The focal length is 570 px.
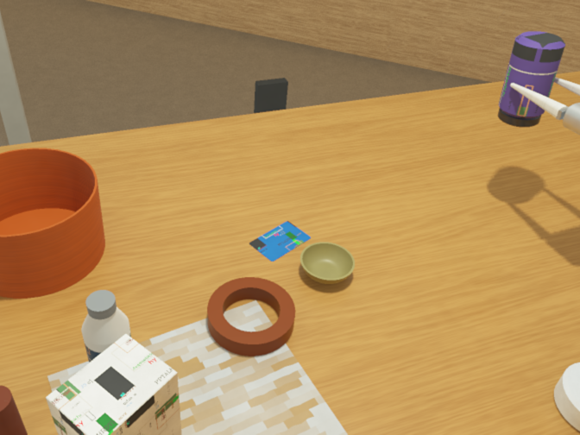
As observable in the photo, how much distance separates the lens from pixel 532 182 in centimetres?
107.3

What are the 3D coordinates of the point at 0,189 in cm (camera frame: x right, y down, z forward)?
(-43.8, -4.2, 83.9)

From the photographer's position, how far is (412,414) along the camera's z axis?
0.674 meters

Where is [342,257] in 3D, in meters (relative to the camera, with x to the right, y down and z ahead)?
(0.077, 0.060, 0.850)

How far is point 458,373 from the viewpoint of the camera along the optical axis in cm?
72.6

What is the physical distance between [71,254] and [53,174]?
0.173 m

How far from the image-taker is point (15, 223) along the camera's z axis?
0.861m

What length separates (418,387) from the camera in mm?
704

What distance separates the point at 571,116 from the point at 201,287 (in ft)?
1.777

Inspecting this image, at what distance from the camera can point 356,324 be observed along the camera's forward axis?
773 mm

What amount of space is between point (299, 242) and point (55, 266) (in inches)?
14.15

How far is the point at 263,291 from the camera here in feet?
2.539

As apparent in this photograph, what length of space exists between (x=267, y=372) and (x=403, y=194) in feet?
1.472

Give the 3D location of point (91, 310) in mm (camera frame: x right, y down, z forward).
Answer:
(-205, 96, 576)

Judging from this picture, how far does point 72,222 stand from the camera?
2.372ft

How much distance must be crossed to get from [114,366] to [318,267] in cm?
40.7

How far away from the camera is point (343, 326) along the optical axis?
0.768 metres
